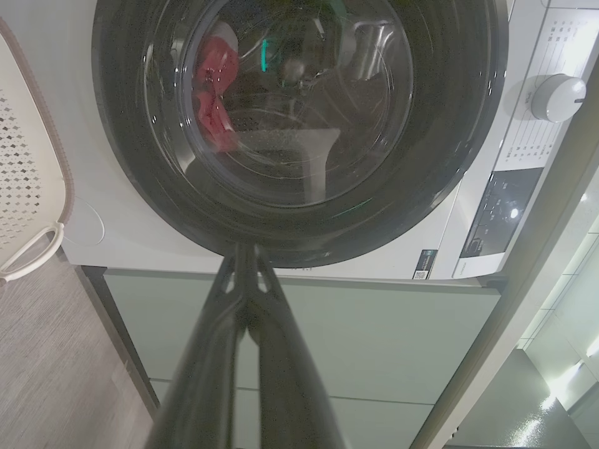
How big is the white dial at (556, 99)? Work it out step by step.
Real size ≈ 5.7 cm
Edge pixels: (551, 122), (563, 73)
Apparent size = sqrt((563 - 551)^2 + (122 - 73)^2) = 50 px
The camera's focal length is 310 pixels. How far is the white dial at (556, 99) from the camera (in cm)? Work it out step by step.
Depth = focal length * real size / apparent size = 310 * 5.7 / 50 = 35.3 cm
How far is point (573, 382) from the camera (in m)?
1.16
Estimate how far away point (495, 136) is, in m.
0.41
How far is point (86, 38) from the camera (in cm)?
40.3
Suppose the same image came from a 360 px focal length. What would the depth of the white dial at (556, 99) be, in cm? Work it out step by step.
Depth = focal length * real size / apparent size = 360 * 5.7 / 50 = 41.0 cm
